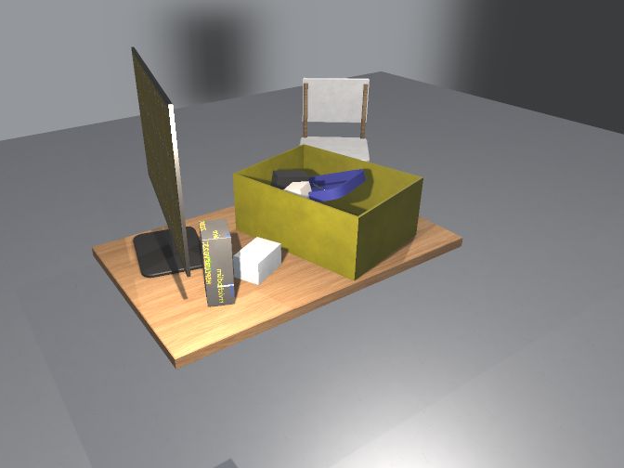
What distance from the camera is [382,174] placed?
1513 millimetres

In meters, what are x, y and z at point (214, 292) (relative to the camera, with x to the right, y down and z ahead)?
(-0.216, 0.128, 1.194)

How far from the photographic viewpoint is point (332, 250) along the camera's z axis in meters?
1.323

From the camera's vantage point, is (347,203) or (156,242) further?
(347,203)

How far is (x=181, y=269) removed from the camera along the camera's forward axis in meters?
1.328

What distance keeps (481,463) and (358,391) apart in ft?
1.736

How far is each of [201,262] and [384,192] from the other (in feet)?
1.779

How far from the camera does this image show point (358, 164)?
1.550 meters

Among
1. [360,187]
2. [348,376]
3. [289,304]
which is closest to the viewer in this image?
[289,304]

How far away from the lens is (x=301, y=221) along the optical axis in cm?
135.3

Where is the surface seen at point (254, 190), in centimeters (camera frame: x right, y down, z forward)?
(-14.9, -11.3, 141.8)

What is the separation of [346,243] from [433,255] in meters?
0.300

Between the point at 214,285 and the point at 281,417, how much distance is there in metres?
1.143

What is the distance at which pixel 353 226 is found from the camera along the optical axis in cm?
125.4

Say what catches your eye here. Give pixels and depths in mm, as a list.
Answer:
- monitor (165, 184): 1203 mm
- box (217, 262): 1161 mm

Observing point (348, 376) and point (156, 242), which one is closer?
point (156, 242)

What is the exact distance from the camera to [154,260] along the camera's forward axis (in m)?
1.359

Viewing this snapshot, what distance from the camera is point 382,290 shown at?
2.933 meters
